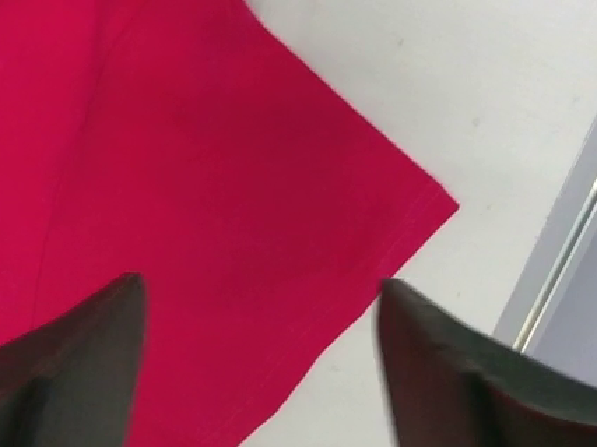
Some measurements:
[INFO] finger-to-sleeve gap: 111 mm
[INFO] fingertip plane to the red cloth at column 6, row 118: 85 mm
[INFO] the red cloth horizontal offset from tool tip: Left 93 mm
